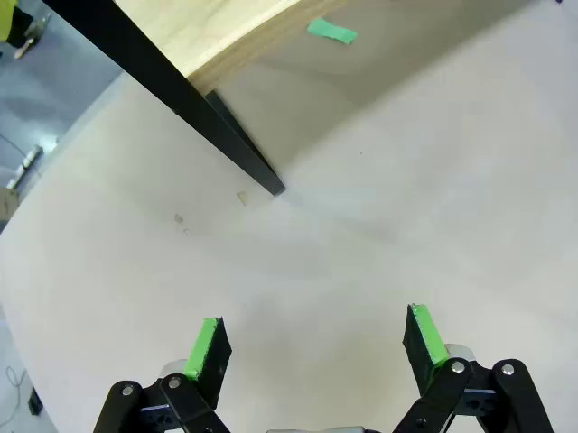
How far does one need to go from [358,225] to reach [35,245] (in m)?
0.361

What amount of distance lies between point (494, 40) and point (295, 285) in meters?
0.291

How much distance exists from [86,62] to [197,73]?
2.045m

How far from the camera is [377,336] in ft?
0.745

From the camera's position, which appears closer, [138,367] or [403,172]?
[403,172]

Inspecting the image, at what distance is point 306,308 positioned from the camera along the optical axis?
23.9 cm

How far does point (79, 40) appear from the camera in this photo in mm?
1559

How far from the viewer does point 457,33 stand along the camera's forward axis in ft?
0.796

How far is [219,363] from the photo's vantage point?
0.120 metres

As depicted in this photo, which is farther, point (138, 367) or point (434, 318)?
point (138, 367)

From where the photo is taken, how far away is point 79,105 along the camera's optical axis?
1459 mm

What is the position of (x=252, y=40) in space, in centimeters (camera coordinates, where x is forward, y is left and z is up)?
(9.9, 1.4, 6.2)

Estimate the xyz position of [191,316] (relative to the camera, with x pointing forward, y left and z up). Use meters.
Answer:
(0.255, 0.083, -0.078)

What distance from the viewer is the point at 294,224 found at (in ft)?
0.817

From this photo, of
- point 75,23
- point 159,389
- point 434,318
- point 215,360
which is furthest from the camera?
point 434,318

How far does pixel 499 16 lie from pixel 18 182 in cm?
231.0

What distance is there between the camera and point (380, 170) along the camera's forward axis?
0.793ft

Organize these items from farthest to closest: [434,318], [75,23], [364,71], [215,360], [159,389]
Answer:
[364,71] > [434,318] > [215,360] > [159,389] > [75,23]

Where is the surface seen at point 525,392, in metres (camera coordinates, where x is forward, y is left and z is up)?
(0.067, -0.067, -0.049)

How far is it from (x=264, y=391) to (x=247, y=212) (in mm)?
145

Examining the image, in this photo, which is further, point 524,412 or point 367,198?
point 367,198

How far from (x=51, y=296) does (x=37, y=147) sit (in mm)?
1829

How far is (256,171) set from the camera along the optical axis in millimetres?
195
